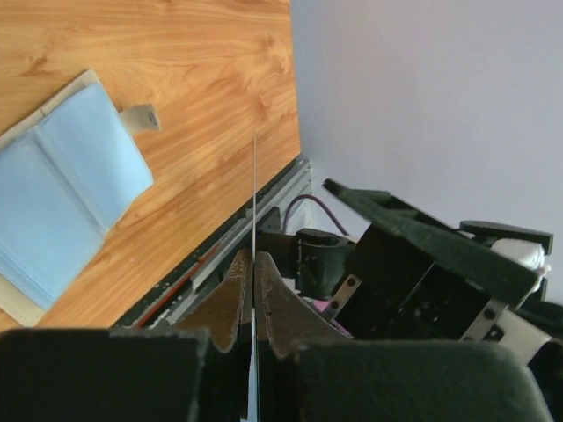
- Give the depth of the spot at pixel x=83, y=90 relative to the camera. I need it in mm. No need to be exact.
- 255 mm.
- So is the spot at pixel x=342, y=175 further from the camera than 580 mm, would you say? Return a boolean.
- True
- Between the spot at pixel x=230, y=200 and the spot at pixel x=223, y=317, how far is it (mm)? No need to be exact.
- 411 mm.
- How much distance separates the camera from the spot at pixel x=113, y=21 (mm)? No need to be exact.
- 291 mm.
- At what distance from the camera does the spot at pixel x=3, y=243 appear (mm)? No need to be exact.
- 212 mm.
